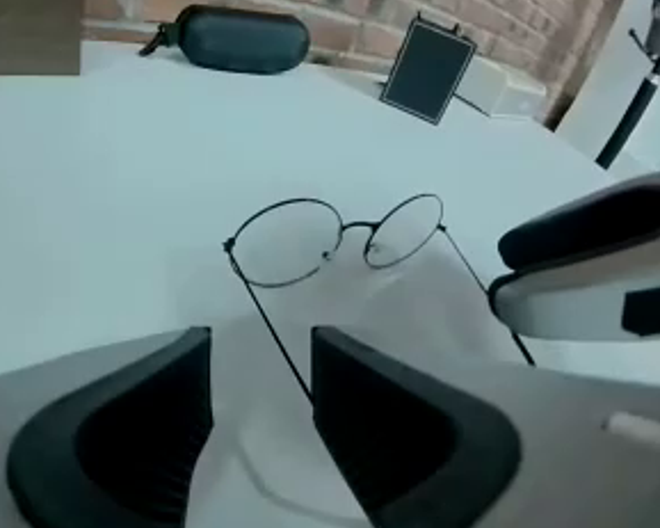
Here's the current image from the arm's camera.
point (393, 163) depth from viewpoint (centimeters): 31.9
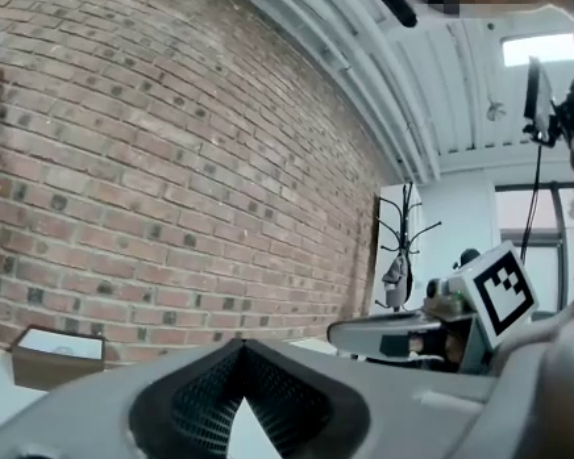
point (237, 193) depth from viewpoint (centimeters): 65.9
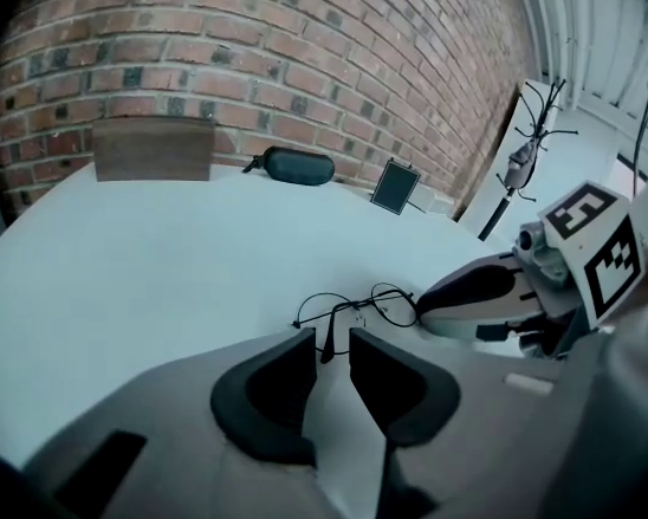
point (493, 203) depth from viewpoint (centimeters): 87.3
